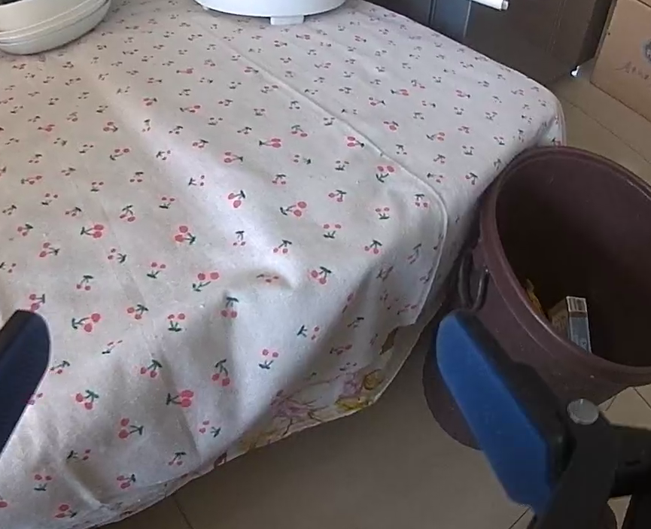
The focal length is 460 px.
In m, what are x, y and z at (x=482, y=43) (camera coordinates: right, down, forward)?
(0.273, -0.345, 0.667)

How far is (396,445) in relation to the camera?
0.53 m

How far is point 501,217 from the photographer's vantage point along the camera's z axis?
0.45 m

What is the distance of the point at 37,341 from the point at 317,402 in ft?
1.06

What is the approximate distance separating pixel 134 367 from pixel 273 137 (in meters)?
0.21

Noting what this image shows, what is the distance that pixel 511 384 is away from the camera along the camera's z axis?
0.09 m

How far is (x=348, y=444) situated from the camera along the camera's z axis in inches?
20.72

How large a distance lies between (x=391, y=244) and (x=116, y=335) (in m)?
0.18

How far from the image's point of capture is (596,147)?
3.047ft

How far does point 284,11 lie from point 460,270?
0.35 m

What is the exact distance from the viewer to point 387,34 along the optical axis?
0.51 meters

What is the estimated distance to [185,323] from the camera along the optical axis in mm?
247

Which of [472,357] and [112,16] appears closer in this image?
[472,357]

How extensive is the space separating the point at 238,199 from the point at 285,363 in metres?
0.12

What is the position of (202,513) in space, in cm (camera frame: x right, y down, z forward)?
(-12.3, 28.7, 45.6)

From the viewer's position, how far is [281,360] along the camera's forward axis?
0.898 feet

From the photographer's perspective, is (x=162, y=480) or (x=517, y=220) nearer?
(x=162, y=480)

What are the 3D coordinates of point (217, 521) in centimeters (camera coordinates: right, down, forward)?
(-10.4, 29.4, 45.3)

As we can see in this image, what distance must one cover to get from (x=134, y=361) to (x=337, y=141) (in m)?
0.23

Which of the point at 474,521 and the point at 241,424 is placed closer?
the point at 241,424

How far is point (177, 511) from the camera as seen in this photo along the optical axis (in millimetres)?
452

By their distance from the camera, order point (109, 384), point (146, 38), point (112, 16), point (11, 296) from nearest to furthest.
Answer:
point (109, 384) < point (11, 296) < point (146, 38) < point (112, 16)

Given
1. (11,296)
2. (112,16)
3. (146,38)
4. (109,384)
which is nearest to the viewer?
(109,384)
